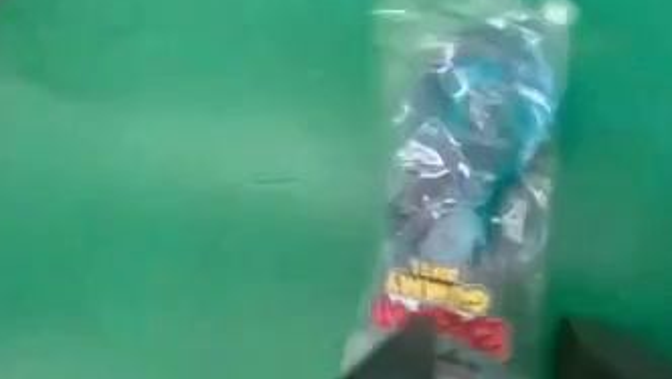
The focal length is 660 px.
Input: Need depth of pixel (x=316, y=199) from the camera. (in centimeters) Leave out the unit.
Output: 12.4
Input: Pixel (x=575, y=288) is it farther from camera than pixel (x=77, y=345)? True or false?
Output: False
Input: camera to pixel (x=57, y=321) longer than camera to pixel (x=205, y=377)? True or false?
Output: True
